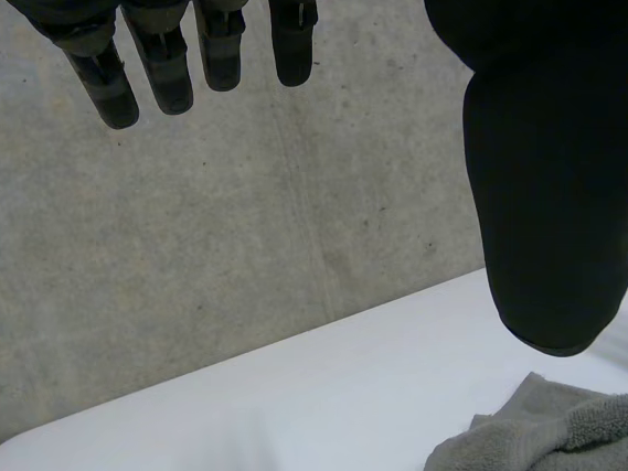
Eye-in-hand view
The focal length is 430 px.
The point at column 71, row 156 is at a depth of 24 in.
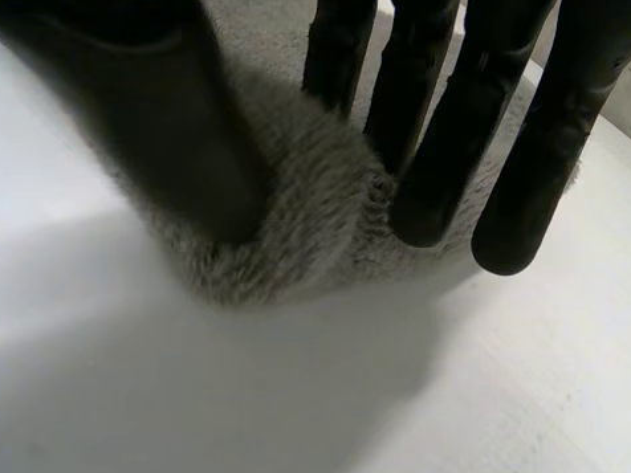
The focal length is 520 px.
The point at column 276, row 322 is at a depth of 10 in.
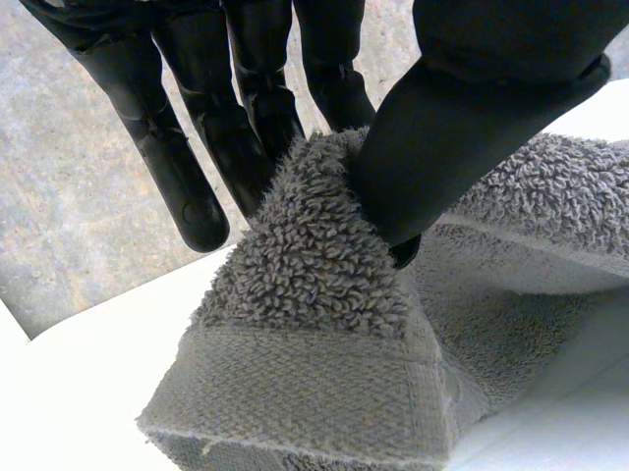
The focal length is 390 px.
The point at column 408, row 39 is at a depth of 27 in.
